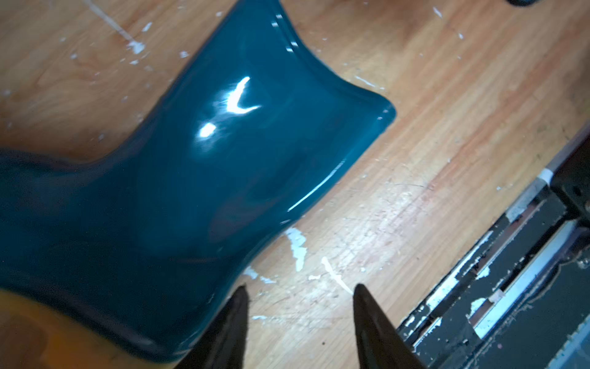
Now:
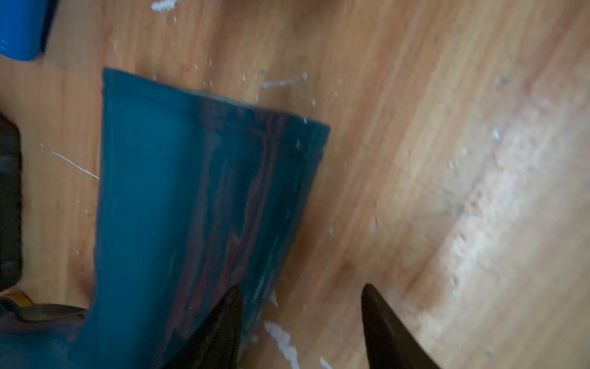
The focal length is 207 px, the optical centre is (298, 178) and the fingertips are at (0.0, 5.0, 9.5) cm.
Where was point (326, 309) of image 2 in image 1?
[341, 223]
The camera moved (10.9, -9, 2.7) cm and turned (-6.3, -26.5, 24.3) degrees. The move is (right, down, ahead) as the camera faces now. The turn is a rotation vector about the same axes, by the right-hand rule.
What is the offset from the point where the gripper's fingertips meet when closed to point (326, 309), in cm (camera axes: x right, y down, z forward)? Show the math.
In image 1: (341, 223)
Lens distortion: small
Corrected for the turn = (341, 223) rotated by (6.3, 26.5, -24.3) degrees = (472, 158)
Parallax in y = 158 - 309 = -151 px
Pixels from centre = 158 - 178 = -20 px
Depth = (focal length · move down - pixels from centre · move ahead) / parallax = (207 · (-9) - (-20) · 2.7) / (-151) = (-1863 - (-54)) / (-151) = -1809 / (-151) = 12.0 cm
Right of the camera ≈ 1.6 cm
Down from the camera ≈ 7.1 cm
From the fingertips = (right, down, depth) - fingertips = (1.6, 7.1, 12.0) - (0.0, 5.0, 9.5) = (1.6, 2.1, 2.5) cm
Is that point where the fingertips would close? no
